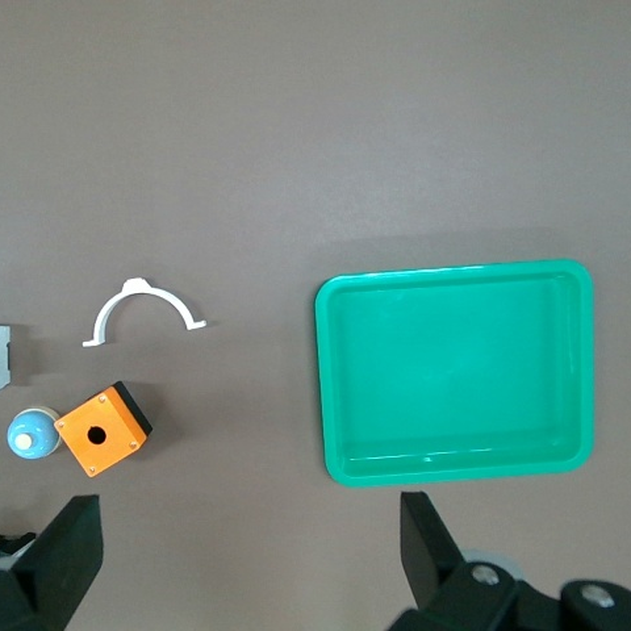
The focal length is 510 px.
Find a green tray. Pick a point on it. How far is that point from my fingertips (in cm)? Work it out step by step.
Where the fingertips would meet: pixel (250, 502), depth ≈ 16.4 cm
Green tray: pixel (458, 368), depth ≈ 64.3 cm
Ahead = object depth - fingertip depth = 64.3 - 16.4 = 47.9 cm
Right of the fingertips ≈ 23.0 cm
Down from the fingertips ≈ 0.5 cm
Distance = √(ahead² + right² + down²) = √(47.9² + 23.0² + 0.5²) = 53.1 cm
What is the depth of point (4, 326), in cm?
63.6
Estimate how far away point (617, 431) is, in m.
0.652
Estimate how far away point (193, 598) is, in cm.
67.8
